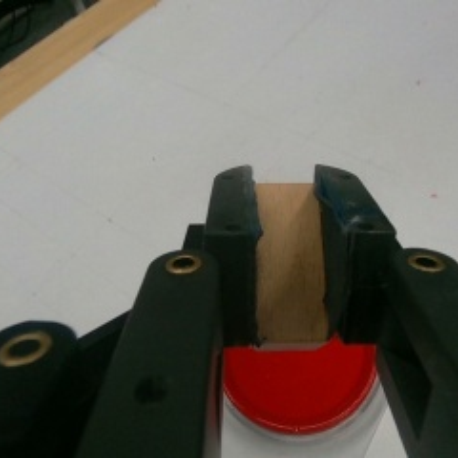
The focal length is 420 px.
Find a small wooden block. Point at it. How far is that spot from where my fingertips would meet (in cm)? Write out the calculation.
Where the fingertips would meet: at (280, 211), depth ≈ 10.8 cm
Small wooden block: at (289, 262), depth ≈ 9.5 cm
Forward = object depth − fingertip depth = 9.5 − 10.8 = -1.3 cm
Right of the fingertips ≈ 0.2 cm
Down from the fingertips ≈ 1.2 cm
Total distance = √(forward² + right² + down²) = √((-1.3)² + 0.2² + 1.2²) = 1.8 cm
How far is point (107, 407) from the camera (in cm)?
4.8
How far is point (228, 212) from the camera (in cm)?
8.8
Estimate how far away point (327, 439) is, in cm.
18.0
